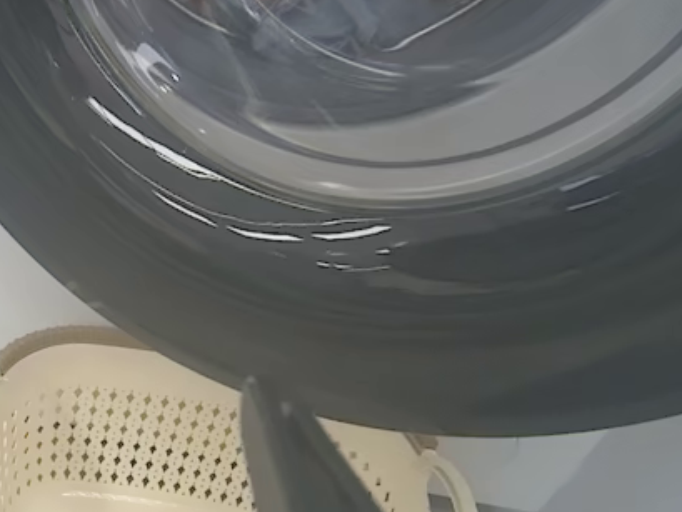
(1) How far away does the spot at pixel (129, 117) sit from the point where this was shot? Roughly is fine.
Solution: 391 millimeters
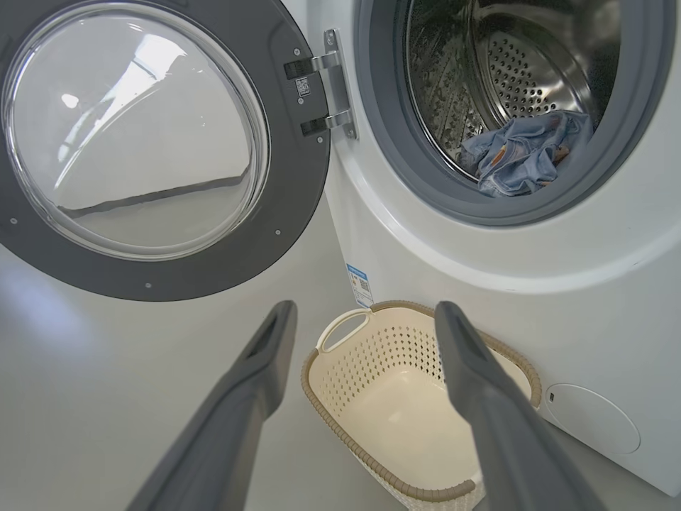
(2) How far away does the spot at pixel (645, 35) sit from the point where this was shot? Roughly is fine.
Solution: 204 millimeters
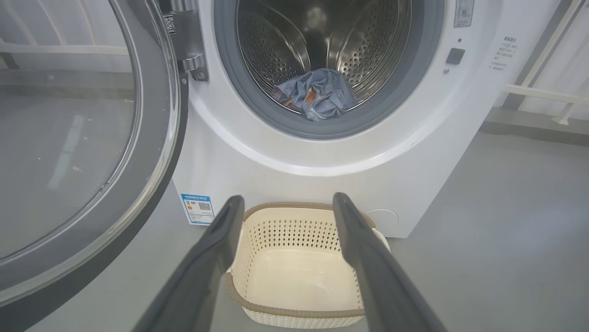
(3) How far away does the spot at pixel (300, 84) sit from the point where this was shot? Roughly is fine.
Solution: 462 millimeters
